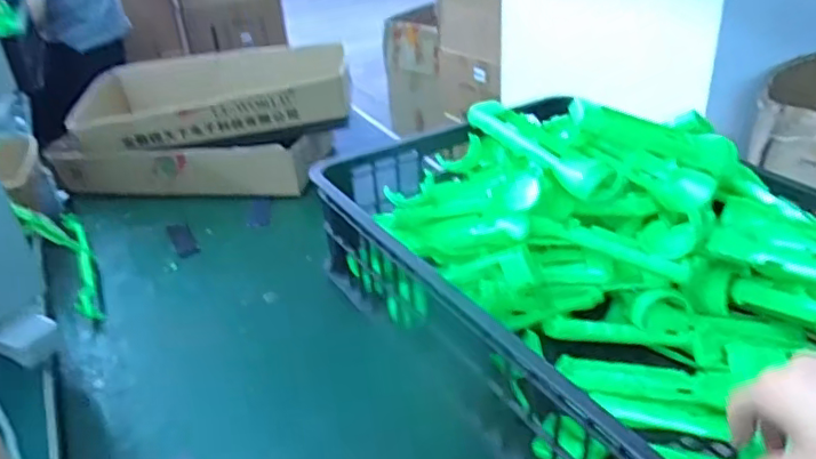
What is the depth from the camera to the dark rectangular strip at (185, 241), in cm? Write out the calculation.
Edge pixels: (175, 224), (190, 256)
Actual size across the line of sight: about 5.0 cm
Apparent size = sqrt((190 - 175)^2 + (256 - 224)^2) = 35 px
Focal length: about 640 px
Distance from the camera = focal length * actual size / apparent size = 640 * 5.0 / 35 = 91.4 cm
